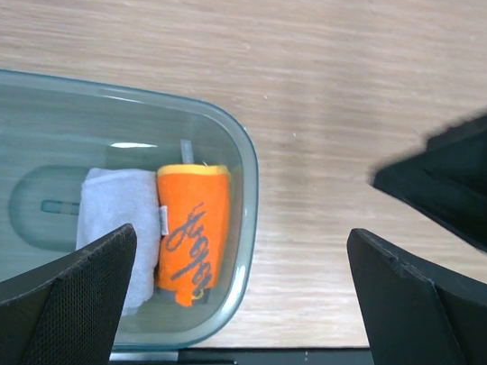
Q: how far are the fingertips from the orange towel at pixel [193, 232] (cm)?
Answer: approximately 22.5 centimetres
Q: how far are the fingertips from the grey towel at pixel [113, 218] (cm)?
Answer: approximately 24.1 centimetres
